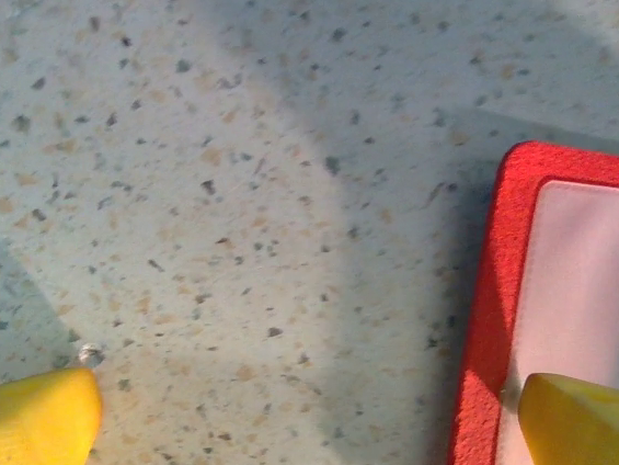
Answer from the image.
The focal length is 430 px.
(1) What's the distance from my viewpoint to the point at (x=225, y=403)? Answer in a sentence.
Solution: The camera is separated from the point at (x=225, y=403) by 9.6 centimetres.
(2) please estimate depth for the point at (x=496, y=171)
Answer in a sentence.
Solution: The point at (x=496, y=171) has a depth from the camera of 10.1 centimetres.
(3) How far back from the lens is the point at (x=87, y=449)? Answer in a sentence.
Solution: In this image, the depth of the point at (x=87, y=449) is roughly 8.9 centimetres.
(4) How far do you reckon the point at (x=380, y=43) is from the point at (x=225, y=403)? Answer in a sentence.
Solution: The 3D distance between the point at (x=380, y=43) and the point at (x=225, y=403) comes to 8.9 centimetres.
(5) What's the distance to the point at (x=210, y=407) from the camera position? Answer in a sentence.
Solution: The distance between the lens and the point at (x=210, y=407) is 9.6 centimetres.
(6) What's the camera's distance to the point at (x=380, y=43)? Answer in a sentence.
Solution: The range from the camera to the point at (x=380, y=43) is 9.6 centimetres.
